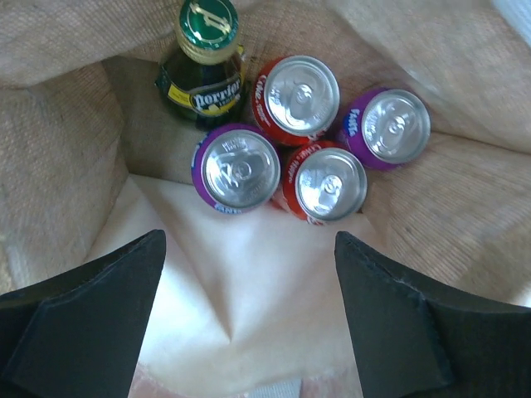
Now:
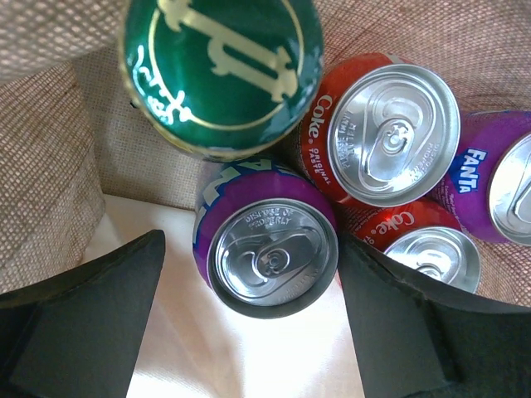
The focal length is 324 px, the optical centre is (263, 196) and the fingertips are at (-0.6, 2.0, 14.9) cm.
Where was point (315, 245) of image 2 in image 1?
[265, 161]
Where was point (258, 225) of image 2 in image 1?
[230, 148]
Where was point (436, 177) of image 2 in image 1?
[330, 119]
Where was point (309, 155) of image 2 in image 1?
[257, 109]
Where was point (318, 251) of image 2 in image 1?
[267, 166]
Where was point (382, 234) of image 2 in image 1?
[303, 157]
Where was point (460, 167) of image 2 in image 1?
[347, 120]
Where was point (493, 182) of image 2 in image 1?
[364, 125]
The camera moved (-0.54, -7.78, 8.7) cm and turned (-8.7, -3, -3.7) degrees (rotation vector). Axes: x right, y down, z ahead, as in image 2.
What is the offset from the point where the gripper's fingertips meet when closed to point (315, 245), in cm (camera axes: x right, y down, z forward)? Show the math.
Same point in image 1: (265, 161)
Lens distortion: small
Corrected for the turn = (265, 161) rotated by (8.7, 3, 3.7) degrees = (286, 111)
Parallax in y = 111 − 245 = -134 px
Pixels from centre = 111 − 196 = -85 px
Depth = (focal length × move down − pixels from centre × move ahead) ÷ parallax = (324 × (-7.78) − (-85) × 8.7) ÷ (-134) = (-2520.72 − (-739.5)) ÷ (-134) = -1781.22 ÷ (-134) = 13.3 cm
Right of the camera = (x − centre x) × depth ÷ focal length = (315 − 263) × 13.3 ÷ 324 = 2.1 cm
Down from the camera = (y − centre y) × depth ÷ focal length = (245 − 196) × 13.3 ÷ 324 = 2.0 cm
From the fingertips = (right, down, depth) − fingertips = (2.1, 2.0, 13.3) − (-0.6, 2.0, 14.9) = (2.7, 0.0, -1.6) cm
Between the fingers? maybe
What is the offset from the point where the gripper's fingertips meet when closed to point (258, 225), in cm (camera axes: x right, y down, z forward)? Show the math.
Same point in image 1: (230, 148)
Lens distortion: small
Corrected for the turn = (230, 148) rotated by (8.7, 3, 3.7) degrees = (251, 95)
Parallax in y = 95 − 225 = -130 px
Pixels from centre = 95 − 196 = -101 px
Depth = (focal length × move down − pixels from centre × move ahead) ÷ parallax = (324 × (-7.78) − (-101) × 8.7) ÷ (-130) = (-2520.72 − (-878.7)) ÷ (-130) = -1642.02 ÷ (-130) = 12.6 cm
Right of the camera = (x − centre x) × depth ÷ focal length = (258 − 263) × 12.6 ÷ 324 = -0.2 cm
Down from the camera = (y − centre y) × depth ÷ focal length = (225 − 196) × 12.6 ÷ 324 = 1.1 cm
From the fingertips = (right, down, depth) − fingertips = (-0.2, 1.1, 12.6) − (-0.6, 2.0, 14.9) = (0.4, -0.9, -2.3) cm
Between the fingers? no
